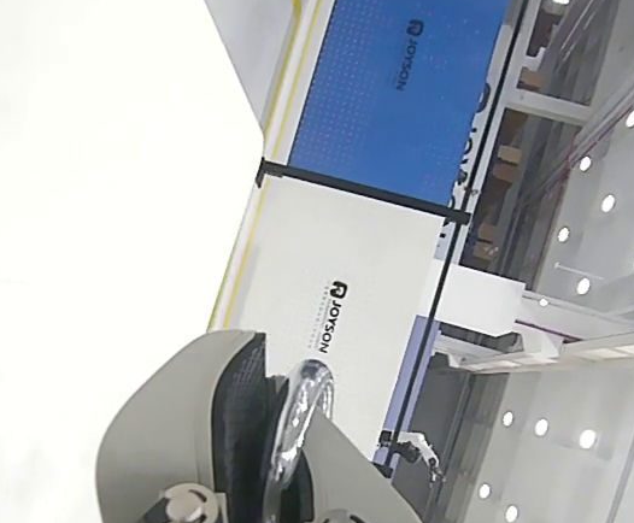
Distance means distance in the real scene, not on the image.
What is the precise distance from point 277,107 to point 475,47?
43.56 inches

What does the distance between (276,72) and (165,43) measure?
301.8 centimetres

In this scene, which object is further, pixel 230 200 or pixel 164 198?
pixel 230 200

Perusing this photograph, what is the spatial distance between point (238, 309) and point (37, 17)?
3.18 meters

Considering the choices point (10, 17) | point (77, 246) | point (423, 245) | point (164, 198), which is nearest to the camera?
point (10, 17)

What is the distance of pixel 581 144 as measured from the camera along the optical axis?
7185mm

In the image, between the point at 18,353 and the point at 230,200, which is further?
the point at 230,200

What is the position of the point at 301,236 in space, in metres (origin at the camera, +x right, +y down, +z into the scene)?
(-0.087, -0.133, 3.405)

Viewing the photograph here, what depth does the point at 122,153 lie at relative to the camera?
34.7cm

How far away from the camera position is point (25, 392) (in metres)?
0.30

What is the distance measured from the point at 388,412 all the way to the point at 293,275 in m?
0.95

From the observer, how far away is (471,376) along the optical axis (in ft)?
24.60

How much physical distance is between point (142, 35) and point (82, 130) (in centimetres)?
7.1

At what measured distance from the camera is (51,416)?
33.2 centimetres

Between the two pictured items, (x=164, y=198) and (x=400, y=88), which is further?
(x=400, y=88)

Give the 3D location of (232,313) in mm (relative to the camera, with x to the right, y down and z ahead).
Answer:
(-496, 303, 3389)

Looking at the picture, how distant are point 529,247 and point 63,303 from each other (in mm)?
7415

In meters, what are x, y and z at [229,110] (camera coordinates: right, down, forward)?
(-0.073, -0.122, 0.507)

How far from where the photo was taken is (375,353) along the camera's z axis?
10.616 feet

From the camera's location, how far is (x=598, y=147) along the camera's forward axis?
713.3cm

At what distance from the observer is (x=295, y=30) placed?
340.6cm

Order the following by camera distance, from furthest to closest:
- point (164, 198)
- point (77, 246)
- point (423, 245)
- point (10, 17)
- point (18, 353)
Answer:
1. point (423, 245)
2. point (164, 198)
3. point (77, 246)
4. point (18, 353)
5. point (10, 17)

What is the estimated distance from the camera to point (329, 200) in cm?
341.8
